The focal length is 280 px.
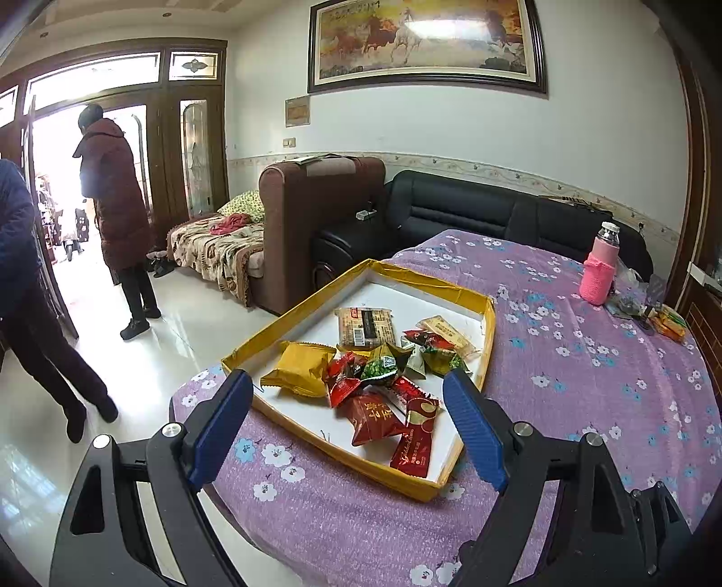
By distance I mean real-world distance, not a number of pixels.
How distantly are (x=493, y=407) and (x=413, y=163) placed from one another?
2065 mm

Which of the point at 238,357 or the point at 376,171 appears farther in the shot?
the point at 376,171

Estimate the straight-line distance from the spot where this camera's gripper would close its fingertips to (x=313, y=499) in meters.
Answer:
0.13

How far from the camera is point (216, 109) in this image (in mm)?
2501

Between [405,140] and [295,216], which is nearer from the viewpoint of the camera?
[295,216]

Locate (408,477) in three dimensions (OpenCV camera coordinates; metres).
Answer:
(0.043, 0.127, 0.164)

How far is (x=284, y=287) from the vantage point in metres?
1.57

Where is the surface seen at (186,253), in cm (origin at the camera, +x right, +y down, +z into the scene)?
(-138.9, -37.2, 208.9)

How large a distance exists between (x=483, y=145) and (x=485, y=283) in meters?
1.56

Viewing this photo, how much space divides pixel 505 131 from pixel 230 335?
2192mm

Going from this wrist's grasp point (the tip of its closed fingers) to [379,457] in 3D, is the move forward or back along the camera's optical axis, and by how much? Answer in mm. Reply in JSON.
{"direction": "forward", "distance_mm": 85}

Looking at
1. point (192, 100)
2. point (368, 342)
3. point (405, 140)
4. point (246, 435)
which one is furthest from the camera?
point (192, 100)

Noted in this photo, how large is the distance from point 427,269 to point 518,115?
5.394ft

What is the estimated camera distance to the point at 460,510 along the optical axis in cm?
16.6

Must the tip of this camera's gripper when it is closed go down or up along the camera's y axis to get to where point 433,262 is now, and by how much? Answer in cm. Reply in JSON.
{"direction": "up", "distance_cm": 10.8}

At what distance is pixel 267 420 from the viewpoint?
0.24 meters

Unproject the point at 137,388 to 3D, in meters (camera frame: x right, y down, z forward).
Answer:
(-1.160, 0.505, 1.151)

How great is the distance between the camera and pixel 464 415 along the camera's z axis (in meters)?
0.09

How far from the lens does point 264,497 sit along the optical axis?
17.5 centimetres

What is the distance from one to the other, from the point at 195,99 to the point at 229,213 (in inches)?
63.27

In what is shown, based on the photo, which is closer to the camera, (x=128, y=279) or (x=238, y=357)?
(x=238, y=357)

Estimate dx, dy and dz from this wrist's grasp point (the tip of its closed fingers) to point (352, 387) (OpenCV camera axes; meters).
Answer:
(0.004, 0.049, 0.119)

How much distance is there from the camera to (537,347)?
350 mm

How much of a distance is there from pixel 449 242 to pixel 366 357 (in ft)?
1.77

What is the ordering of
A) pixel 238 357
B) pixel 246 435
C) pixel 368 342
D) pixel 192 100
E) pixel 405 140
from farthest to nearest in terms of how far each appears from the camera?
pixel 192 100, pixel 405 140, pixel 368 342, pixel 238 357, pixel 246 435

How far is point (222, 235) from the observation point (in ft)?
6.56

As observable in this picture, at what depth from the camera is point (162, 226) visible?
8.234 feet
